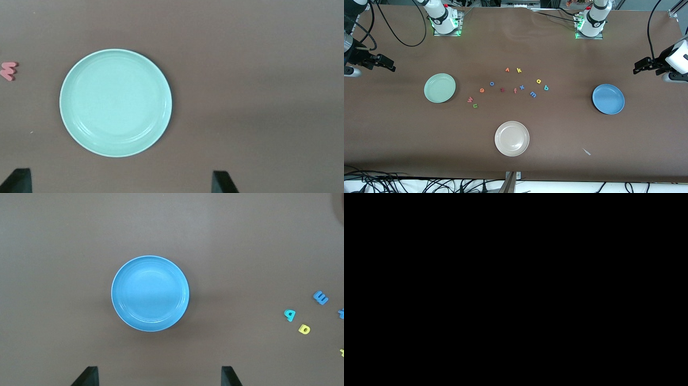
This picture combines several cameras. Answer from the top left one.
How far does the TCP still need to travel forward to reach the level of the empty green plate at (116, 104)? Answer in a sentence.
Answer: Only counting the approach direction, the empty green plate at (116, 104) is forward of the fingertip plane by 39.5 cm.
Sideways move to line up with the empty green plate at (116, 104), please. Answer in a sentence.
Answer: With respect to the gripper tips, the lateral displacement of the empty green plate at (116, 104) is 3.6 cm left.
